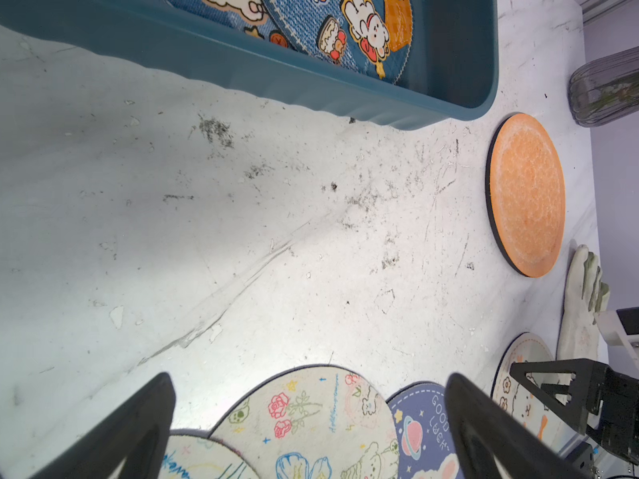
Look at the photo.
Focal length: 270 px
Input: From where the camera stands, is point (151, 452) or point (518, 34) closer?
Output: point (151, 452)
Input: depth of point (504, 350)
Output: 34.3 centimeters
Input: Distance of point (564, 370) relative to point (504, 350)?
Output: 5.6 centimeters
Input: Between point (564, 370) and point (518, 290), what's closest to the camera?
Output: point (564, 370)
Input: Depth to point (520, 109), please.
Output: 38.8 centimeters
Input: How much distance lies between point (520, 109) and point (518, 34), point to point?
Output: 10.5 centimeters
